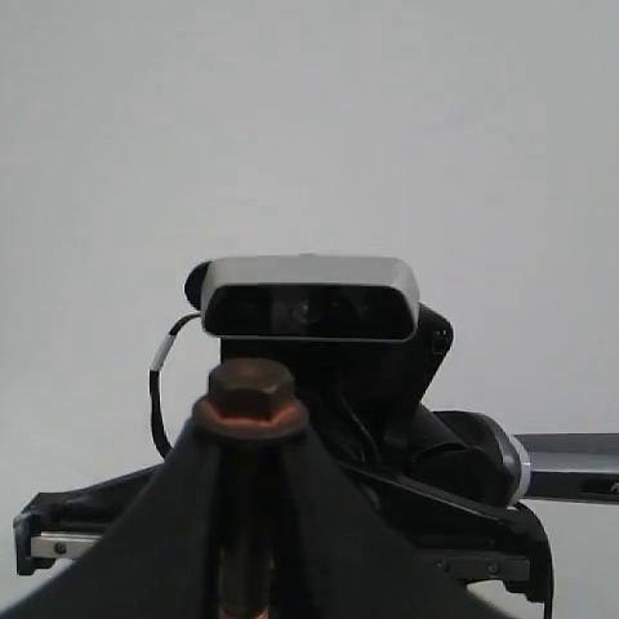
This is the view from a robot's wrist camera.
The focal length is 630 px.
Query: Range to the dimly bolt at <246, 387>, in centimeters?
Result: About 10.2 centimeters.
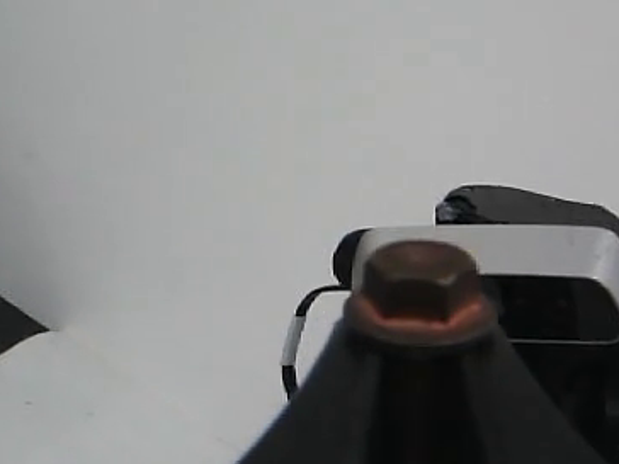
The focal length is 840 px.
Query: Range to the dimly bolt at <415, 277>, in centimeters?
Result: About 10.3 centimeters.
